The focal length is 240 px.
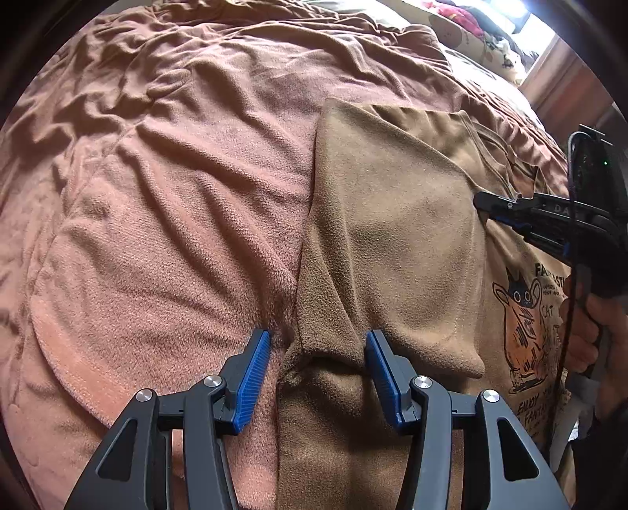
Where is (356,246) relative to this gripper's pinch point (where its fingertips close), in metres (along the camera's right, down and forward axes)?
(0.024, -0.050, 0.007)

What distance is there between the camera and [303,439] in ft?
0.296

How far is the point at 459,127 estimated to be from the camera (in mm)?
211

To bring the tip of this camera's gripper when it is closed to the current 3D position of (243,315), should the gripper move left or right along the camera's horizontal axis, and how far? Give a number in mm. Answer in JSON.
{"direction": "left", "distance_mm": 36}

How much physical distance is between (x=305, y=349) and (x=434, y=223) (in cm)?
12.9

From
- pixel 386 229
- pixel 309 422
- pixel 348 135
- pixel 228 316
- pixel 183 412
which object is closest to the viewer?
pixel 183 412

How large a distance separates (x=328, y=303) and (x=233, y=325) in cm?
4.8

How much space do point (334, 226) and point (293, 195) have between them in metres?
0.039

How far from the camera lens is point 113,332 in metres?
0.096

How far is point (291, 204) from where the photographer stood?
0.482 feet

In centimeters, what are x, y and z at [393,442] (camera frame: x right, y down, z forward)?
(3.9, 8.6, 9.6)

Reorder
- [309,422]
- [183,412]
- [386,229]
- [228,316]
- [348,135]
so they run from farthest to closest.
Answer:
1. [348,135]
2. [386,229]
3. [228,316]
4. [309,422]
5. [183,412]

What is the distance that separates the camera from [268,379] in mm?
106

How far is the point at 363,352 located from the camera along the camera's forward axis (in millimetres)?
110

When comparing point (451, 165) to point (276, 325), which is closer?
point (276, 325)

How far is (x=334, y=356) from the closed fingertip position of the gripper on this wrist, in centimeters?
2.8

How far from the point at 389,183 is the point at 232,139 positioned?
0.127 meters

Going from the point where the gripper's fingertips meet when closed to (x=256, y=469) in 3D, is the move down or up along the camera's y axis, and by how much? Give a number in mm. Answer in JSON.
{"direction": "down", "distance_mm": 58}

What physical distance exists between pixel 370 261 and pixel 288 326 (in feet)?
0.194

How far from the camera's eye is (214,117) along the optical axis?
0.566ft

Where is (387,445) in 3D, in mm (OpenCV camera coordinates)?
(36, 87, 95)

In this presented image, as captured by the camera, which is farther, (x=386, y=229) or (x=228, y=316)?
(x=386, y=229)

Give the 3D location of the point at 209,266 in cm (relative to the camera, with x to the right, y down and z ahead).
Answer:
(-5.6, -0.3, 12.1)

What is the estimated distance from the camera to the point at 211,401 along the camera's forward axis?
0.215ft

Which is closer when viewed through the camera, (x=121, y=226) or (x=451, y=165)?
(x=121, y=226)

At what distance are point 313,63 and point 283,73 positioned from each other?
0.169 ft

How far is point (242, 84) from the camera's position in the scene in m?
0.180
